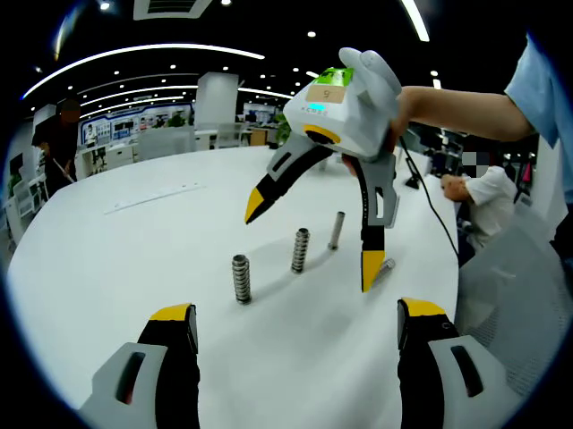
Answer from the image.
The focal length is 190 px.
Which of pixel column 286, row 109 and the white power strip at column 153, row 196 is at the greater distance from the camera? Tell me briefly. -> The white power strip at column 153, row 196 is the more distant one.
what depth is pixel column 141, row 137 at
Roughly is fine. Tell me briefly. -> Approximately 89 cm.
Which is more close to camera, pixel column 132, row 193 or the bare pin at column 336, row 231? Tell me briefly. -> the bare pin at column 336, row 231
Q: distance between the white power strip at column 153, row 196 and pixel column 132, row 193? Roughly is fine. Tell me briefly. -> Just about 10 cm.
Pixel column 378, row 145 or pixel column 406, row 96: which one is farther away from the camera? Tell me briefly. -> I'd go with pixel column 406, row 96.
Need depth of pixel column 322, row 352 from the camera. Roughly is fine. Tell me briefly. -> That's 14 cm.
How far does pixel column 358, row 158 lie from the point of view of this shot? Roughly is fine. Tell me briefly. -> Close to 16 cm.
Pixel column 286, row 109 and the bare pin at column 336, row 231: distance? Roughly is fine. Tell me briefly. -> Estimated: 19 cm.
